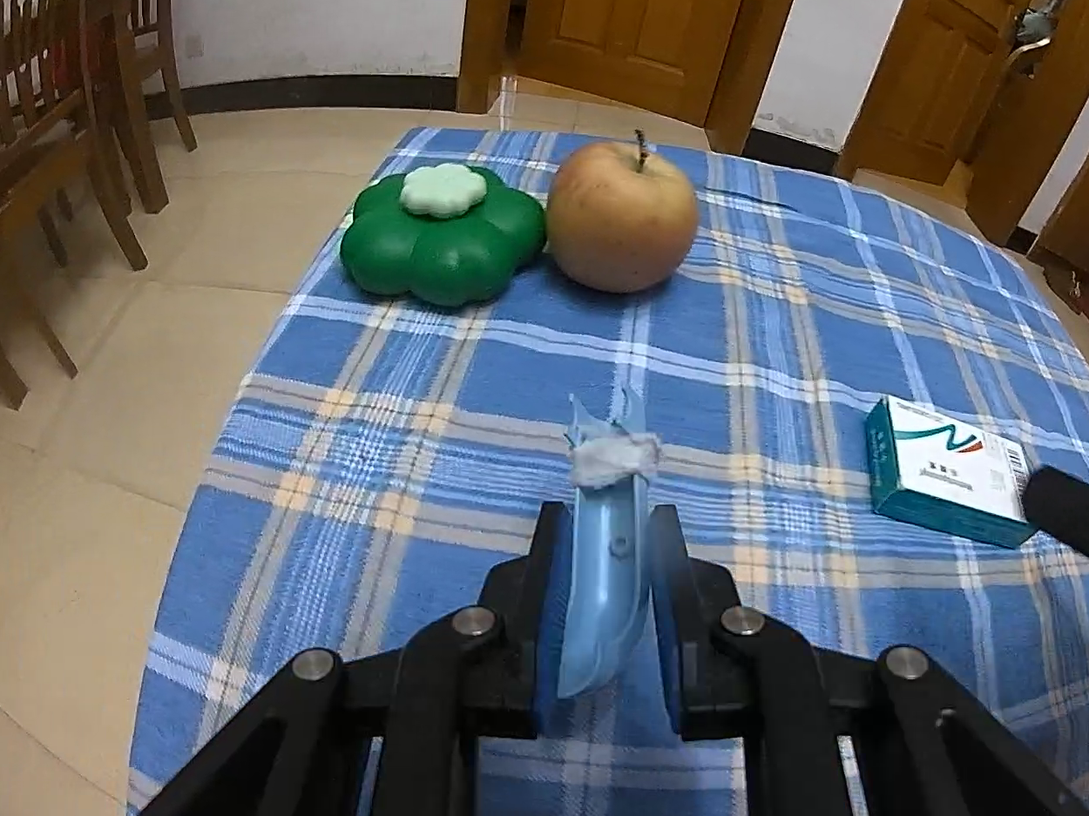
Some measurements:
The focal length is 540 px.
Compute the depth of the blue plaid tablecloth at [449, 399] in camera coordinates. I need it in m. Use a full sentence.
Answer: Seen from the camera, the blue plaid tablecloth at [449, 399] lies at a depth of 0.186m.
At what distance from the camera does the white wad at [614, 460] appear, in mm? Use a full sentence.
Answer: The range from the camera to the white wad at [614, 460] is 123mm.
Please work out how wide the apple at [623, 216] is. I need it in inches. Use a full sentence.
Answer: The real width of the apple at [623, 216] is roughly 2.6in.
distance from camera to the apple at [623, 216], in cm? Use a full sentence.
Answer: The apple at [623, 216] sits 20.3cm from the camera.
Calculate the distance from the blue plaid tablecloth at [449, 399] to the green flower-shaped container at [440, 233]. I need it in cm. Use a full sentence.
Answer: Between the blue plaid tablecloth at [449, 399] and the green flower-shaped container at [440, 233], the distance is 7.2cm.
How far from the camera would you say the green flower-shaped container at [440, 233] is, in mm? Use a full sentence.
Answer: In this image, the depth of the green flower-shaped container at [440, 233] is roughly 207mm.
